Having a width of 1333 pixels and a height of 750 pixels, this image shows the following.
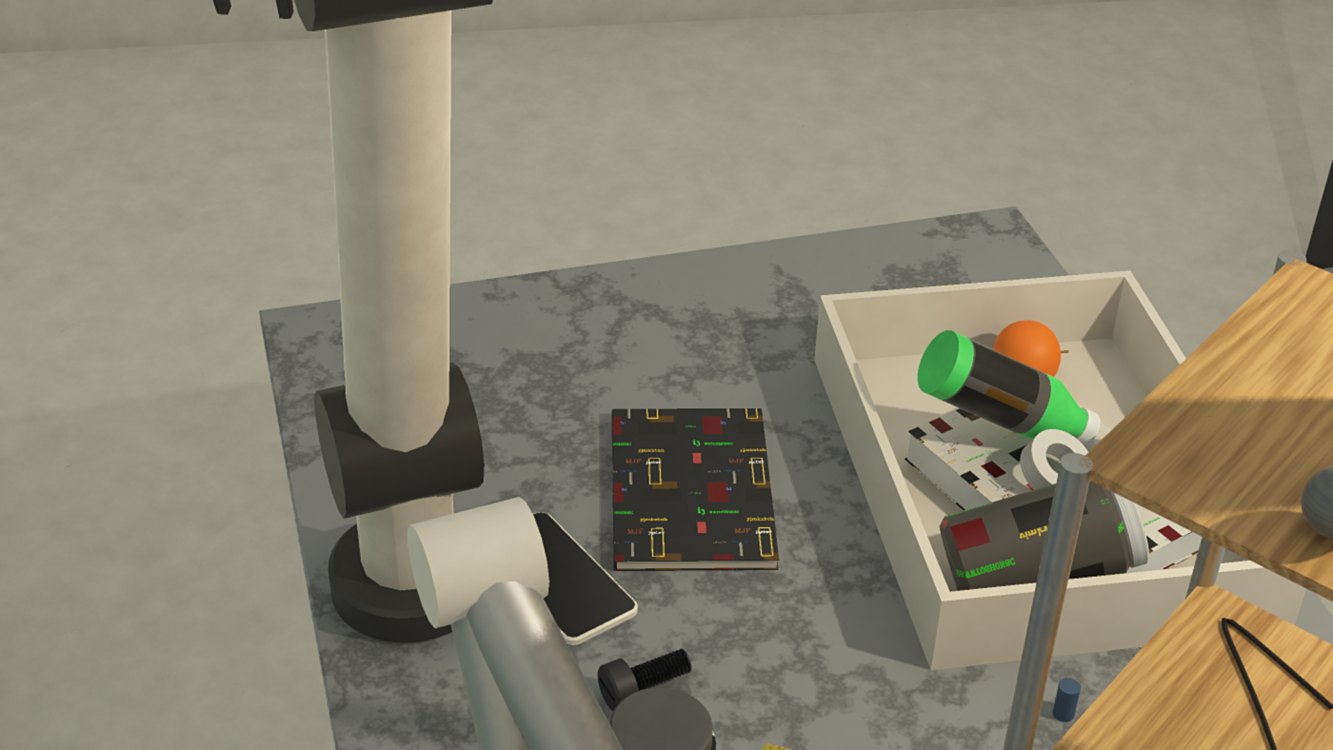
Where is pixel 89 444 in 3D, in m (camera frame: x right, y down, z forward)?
(-0.882, 0.106, 2.837)

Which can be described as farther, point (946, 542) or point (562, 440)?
point (562, 440)

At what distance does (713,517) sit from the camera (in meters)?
1.558

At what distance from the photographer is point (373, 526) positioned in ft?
4.641

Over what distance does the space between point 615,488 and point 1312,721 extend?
666 millimetres

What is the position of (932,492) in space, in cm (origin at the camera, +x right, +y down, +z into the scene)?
(23.0, 10.2, 160.1)

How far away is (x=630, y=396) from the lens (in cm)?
170.2

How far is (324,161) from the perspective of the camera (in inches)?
137.77

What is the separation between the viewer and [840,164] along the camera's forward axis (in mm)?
3531

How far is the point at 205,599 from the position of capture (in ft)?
8.466

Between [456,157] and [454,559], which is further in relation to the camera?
[456,157]

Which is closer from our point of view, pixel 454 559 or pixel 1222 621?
pixel 454 559

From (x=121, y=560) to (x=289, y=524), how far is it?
0.787 ft

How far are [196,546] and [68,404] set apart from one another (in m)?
0.414

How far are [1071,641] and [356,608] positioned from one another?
0.557 m

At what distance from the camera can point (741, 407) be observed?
1.693 metres

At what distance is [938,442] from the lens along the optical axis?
1599 millimetres
